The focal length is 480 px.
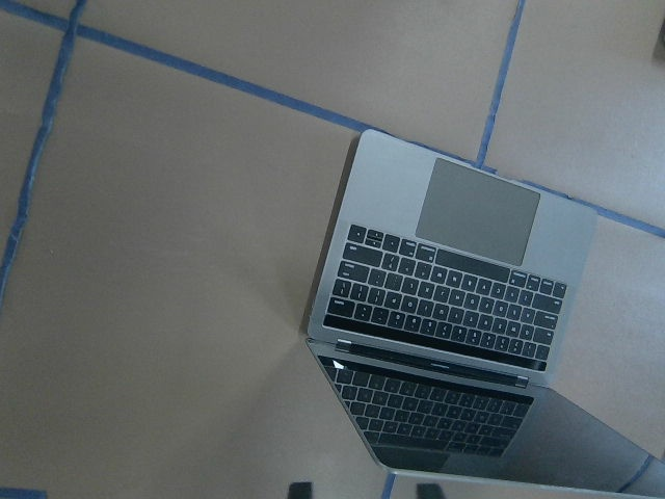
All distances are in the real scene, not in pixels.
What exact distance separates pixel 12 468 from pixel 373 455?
0.326 metres

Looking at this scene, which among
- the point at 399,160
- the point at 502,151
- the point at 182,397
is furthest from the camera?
the point at 502,151

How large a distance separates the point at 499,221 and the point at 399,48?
0.683 ft

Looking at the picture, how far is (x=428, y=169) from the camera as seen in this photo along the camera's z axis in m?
0.491

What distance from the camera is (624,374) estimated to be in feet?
1.990

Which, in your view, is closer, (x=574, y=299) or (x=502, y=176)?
(x=502, y=176)

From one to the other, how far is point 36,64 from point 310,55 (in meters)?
0.229

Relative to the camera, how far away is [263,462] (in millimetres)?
475

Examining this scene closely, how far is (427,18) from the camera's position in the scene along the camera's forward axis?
19.10 inches

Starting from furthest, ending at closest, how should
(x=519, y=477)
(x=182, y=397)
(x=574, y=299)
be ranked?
(x=574, y=299)
(x=182, y=397)
(x=519, y=477)

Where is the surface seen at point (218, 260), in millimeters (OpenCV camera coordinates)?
(-105, 7, 445)

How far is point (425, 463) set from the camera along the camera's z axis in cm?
29.8

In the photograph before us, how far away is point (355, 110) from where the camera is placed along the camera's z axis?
1.545ft

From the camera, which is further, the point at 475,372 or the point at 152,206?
the point at 475,372

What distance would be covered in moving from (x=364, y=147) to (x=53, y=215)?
280 mm

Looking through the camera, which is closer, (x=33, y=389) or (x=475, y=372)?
(x=33, y=389)

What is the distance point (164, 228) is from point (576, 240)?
0.447 meters

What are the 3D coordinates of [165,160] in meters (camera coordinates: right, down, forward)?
(-0.146, -0.080, 0.424)

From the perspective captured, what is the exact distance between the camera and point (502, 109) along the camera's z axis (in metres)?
0.520

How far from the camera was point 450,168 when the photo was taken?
0.498 m

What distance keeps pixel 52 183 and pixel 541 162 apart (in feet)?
1.604

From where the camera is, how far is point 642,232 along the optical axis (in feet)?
1.950

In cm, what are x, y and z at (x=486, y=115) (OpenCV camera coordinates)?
(16.4, -14.5, 51.5)
